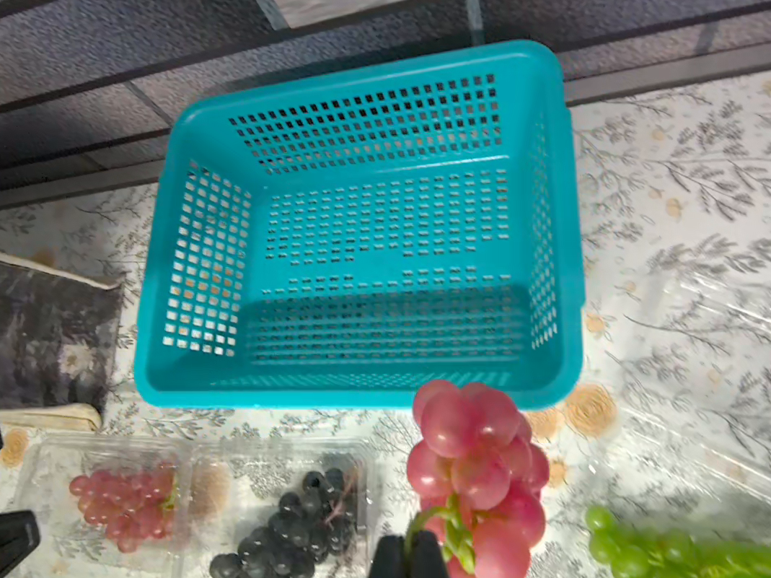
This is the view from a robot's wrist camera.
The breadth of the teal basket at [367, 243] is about 14 inches.
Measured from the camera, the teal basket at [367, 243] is 19 inches away.
